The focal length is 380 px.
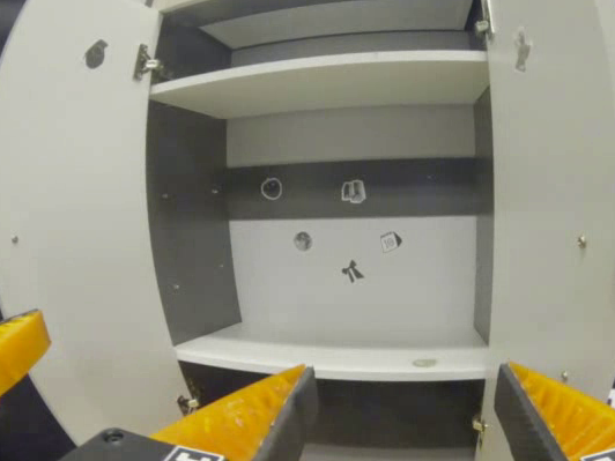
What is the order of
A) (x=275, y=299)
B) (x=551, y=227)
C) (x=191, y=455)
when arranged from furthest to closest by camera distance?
(x=275, y=299)
(x=551, y=227)
(x=191, y=455)

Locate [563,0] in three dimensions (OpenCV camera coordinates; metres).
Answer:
(0.131, -0.151, 0.131)

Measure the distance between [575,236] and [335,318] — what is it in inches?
27.69

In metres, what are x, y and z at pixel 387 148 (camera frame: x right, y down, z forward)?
(0.156, -0.188, 0.713)

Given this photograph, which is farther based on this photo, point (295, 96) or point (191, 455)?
point (295, 96)

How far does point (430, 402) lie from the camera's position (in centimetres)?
63.8

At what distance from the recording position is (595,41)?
0.110m

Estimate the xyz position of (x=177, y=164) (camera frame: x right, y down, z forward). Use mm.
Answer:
(-234, -127, 617)

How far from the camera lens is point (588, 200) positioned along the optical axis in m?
0.145

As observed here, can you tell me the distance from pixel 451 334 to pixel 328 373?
29.1 centimetres

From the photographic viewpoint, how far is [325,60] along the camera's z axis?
40.9cm

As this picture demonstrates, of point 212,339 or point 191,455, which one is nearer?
point 191,455

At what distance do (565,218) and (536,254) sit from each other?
0.064 meters

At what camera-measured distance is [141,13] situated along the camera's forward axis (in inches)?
16.39

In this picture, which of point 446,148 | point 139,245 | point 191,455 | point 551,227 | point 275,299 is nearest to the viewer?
point 191,455

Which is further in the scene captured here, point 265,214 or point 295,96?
point 265,214

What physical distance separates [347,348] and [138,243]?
1.350 feet

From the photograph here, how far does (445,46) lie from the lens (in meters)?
0.593

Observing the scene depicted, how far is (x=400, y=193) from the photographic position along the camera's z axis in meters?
0.725

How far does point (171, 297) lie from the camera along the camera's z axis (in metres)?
0.601

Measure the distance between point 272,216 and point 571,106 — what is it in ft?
2.310

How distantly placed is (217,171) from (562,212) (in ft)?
2.278

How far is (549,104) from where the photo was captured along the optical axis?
0.186 meters
